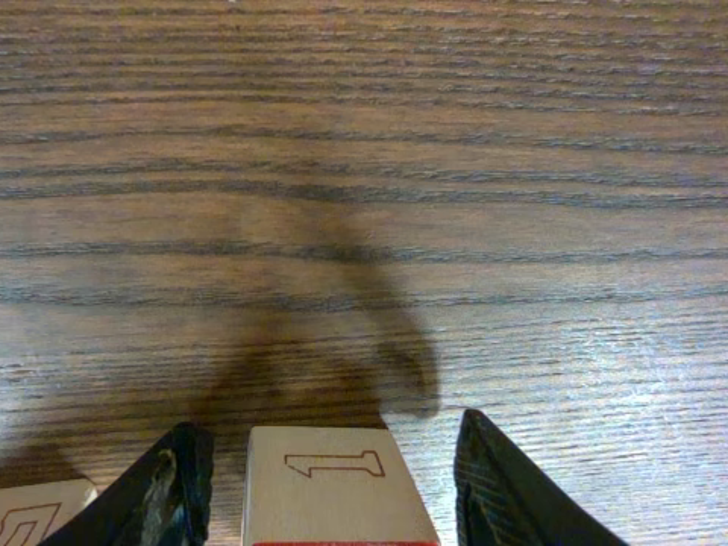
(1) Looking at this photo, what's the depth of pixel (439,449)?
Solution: 11.0 cm.
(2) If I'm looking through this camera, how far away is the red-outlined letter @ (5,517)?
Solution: 8.4 cm.
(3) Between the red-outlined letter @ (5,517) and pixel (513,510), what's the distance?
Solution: 8.9 cm.
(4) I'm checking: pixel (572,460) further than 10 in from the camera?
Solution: Nope.
